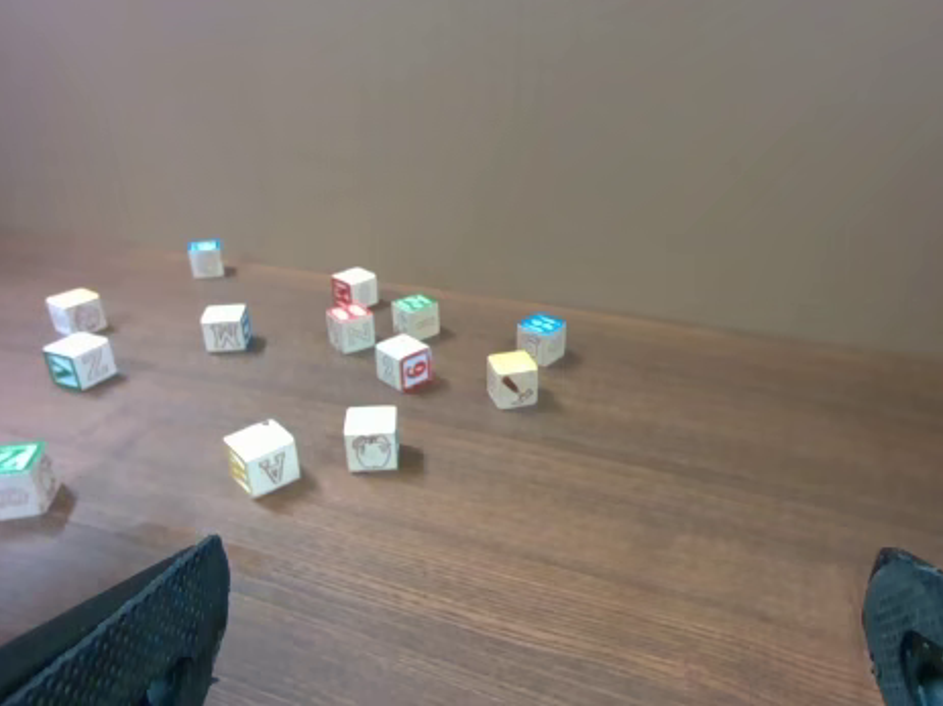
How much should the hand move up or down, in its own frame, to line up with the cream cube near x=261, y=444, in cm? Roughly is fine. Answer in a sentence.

For the arm to point straight at the cream cube near x=261, y=444, its up/down shift in the gripper's own frame is 14 cm down.

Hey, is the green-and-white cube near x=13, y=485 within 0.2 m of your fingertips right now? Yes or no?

no

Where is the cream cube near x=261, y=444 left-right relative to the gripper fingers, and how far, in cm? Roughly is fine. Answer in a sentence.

For the fingers to line up with the cream cube near x=261, y=444, the hand should shift 17 cm left.

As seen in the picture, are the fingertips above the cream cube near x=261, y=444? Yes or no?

No.

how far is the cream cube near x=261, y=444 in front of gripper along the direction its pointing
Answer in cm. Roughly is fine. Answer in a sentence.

For the fingertips to be even with the cream cube near x=261, y=444, the arm must advance 25 cm.

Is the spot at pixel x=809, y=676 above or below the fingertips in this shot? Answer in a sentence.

In the shot, the spot at pixel x=809, y=676 is below the fingertips.

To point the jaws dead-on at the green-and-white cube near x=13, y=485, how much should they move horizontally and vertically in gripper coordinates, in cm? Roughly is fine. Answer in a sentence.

The in-plane displacement from the gripper axis to the green-and-white cube near x=13, y=485 amounts to 29 cm left and 15 cm down.

